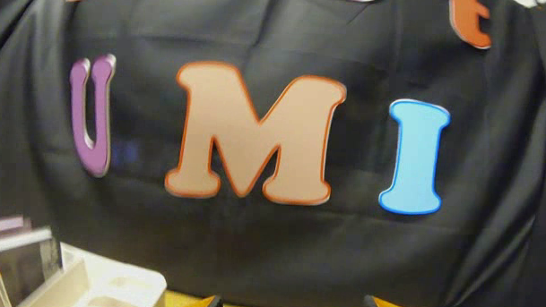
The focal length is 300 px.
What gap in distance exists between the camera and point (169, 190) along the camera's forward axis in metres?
0.579

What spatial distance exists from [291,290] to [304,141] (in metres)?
0.384

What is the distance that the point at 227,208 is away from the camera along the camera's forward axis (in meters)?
0.579

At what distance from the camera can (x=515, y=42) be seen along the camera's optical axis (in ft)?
1.806

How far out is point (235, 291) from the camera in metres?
0.604

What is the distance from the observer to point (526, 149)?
535 millimetres

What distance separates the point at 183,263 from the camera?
608 mm

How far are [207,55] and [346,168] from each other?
398 millimetres

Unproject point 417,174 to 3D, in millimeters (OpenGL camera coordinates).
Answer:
(314, -47, -567)

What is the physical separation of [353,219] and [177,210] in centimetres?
38.0

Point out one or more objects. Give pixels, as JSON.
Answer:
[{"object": "books", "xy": [16, 263]}]

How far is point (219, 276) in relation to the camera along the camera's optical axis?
0.603 meters

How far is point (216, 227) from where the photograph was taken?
587 millimetres

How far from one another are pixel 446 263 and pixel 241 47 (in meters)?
0.744

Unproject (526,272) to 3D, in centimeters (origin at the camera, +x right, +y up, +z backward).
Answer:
(66.2, -34.2, -46.4)
